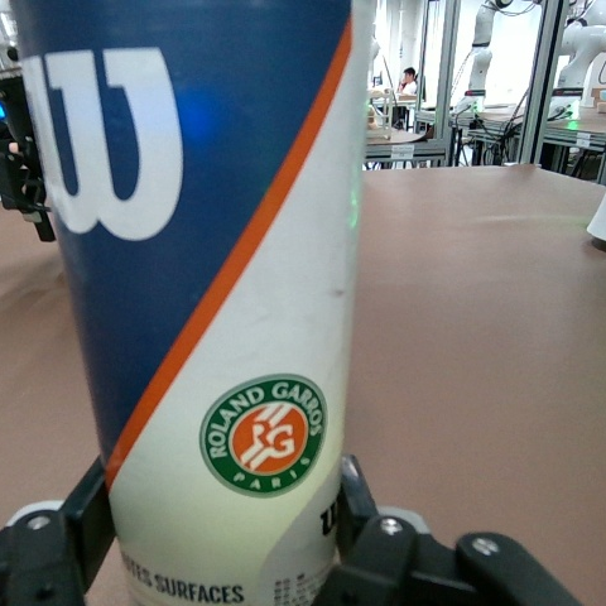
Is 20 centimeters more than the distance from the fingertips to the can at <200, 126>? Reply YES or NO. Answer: YES
